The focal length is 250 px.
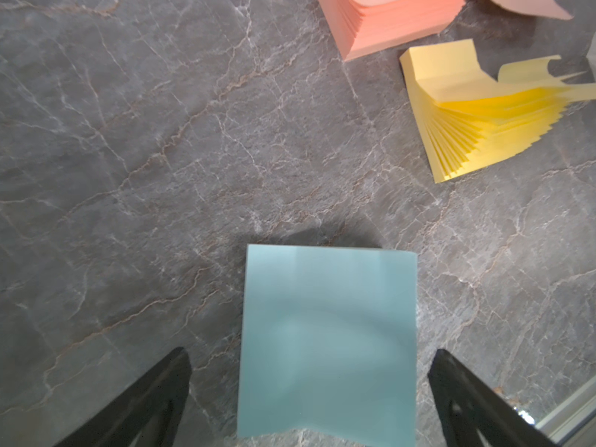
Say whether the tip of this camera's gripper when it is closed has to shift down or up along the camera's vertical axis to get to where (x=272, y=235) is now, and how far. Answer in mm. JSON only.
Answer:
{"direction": "up", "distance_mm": 44}

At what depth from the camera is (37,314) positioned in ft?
0.344

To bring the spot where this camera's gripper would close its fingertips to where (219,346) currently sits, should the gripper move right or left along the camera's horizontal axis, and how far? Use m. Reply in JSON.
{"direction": "left", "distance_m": 0.040}

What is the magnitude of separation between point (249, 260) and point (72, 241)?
75 mm

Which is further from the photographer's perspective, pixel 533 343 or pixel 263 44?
pixel 533 343

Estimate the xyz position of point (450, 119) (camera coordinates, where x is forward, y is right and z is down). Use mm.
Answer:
(131, 83, -53)

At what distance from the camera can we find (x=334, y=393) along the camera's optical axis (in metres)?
0.104

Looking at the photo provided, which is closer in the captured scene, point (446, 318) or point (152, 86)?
point (152, 86)

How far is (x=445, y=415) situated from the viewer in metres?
0.081

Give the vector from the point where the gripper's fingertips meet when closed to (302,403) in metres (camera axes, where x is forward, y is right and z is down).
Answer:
(0.009, -0.001, 0.021)

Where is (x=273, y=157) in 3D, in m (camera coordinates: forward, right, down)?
(0.130, -0.012, -0.032)

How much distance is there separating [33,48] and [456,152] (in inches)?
8.07

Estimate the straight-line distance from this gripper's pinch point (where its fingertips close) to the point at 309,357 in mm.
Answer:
10

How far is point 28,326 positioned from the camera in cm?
10.4

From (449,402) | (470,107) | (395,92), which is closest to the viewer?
(449,402)

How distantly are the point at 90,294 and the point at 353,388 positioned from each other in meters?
0.117

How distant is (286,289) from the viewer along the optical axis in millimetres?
107

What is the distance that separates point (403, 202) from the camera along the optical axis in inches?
5.69

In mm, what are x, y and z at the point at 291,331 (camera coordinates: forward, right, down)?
(106, -2, 43)

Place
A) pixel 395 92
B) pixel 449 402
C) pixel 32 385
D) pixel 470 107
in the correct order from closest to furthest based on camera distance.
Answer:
pixel 449 402, pixel 32 385, pixel 470 107, pixel 395 92

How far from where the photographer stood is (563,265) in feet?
0.548

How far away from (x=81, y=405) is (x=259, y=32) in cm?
18.1

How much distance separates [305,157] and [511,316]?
0.160 meters

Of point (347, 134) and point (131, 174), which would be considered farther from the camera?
point (347, 134)

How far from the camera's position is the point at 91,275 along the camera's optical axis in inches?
4.32

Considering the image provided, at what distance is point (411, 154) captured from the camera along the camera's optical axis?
0.148 m

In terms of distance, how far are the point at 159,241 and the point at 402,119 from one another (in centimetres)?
14.7
